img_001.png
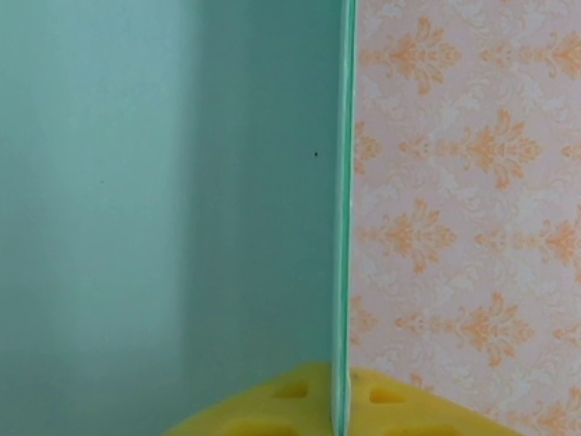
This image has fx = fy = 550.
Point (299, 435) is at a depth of 2.9 inches.
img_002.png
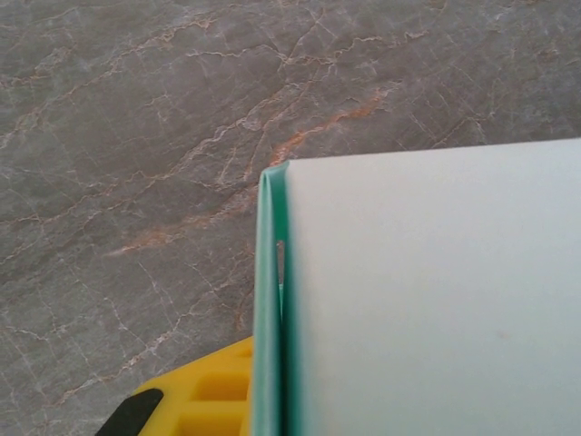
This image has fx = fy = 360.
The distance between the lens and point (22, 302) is 6.7 inches.
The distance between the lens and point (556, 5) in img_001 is 15.0 inches.
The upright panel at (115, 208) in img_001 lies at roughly 4.7 inches from the camera.
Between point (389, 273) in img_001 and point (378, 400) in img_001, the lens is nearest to point (378, 400) in img_001.
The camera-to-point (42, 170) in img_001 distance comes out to 4.9 inches.
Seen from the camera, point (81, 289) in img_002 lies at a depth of 6.9 inches.
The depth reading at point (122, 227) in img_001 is 4.7 inches.
